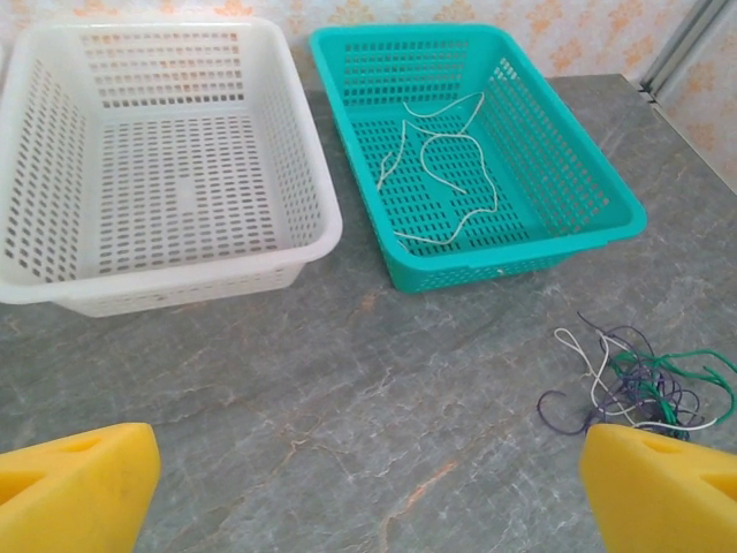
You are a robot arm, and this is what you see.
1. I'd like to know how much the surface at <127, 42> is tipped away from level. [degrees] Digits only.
77
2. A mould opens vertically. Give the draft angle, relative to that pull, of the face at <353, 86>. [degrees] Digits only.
12
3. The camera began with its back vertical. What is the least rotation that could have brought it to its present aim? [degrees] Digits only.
56
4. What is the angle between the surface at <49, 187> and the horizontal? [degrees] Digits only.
78
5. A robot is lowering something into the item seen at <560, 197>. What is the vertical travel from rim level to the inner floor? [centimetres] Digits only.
10
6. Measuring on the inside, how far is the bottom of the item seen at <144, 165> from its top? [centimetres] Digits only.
10
